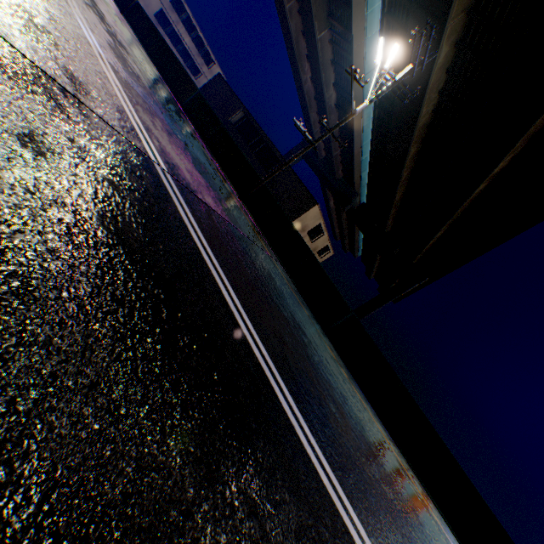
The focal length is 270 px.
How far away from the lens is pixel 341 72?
88.1 ft

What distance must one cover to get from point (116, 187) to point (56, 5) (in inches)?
190

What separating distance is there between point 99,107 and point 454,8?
61.7 ft

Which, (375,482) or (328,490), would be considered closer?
(328,490)

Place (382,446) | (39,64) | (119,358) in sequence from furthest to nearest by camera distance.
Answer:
1. (382,446)
2. (39,64)
3. (119,358)

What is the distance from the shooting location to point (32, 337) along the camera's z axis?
1128mm

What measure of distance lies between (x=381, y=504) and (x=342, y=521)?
1.88m

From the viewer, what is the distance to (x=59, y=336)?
1233 millimetres

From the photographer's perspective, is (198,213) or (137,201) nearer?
(137,201)

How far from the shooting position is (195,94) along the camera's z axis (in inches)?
579

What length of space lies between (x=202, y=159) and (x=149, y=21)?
14.8 metres

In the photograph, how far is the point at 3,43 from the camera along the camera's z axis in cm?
235

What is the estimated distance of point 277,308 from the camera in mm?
5648

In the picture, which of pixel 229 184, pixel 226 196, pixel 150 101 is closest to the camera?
pixel 150 101

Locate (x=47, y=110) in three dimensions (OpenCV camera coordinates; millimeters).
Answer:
(-1911, -1369, 2312)

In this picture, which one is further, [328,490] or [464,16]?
[464,16]

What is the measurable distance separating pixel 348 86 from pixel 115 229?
109ft

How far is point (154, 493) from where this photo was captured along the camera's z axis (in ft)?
3.88

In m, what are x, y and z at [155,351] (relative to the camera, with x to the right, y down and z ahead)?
(-0.74, 0.50, 1.71)

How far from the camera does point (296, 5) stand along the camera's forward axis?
2641cm

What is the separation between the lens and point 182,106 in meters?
14.8

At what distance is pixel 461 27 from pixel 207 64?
48022 mm

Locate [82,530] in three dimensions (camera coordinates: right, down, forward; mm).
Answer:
(-629, 860, 904)
